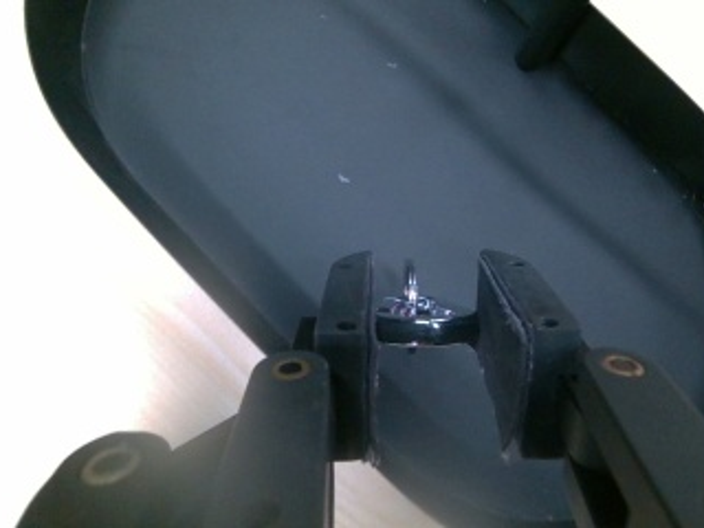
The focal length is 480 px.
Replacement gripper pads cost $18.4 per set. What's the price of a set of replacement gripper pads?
A set costs $18.4.
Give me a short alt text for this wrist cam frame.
A robot gripper reaches for a small shiny metal item in a dark tray.
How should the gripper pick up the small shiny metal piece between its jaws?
Close slowly, grip gently
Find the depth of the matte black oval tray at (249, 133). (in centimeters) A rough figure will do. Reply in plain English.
That's 18 centimeters.
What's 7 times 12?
7 times 12 is 84.
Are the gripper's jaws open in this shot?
Yes, there's a clear gap between the two jaws.
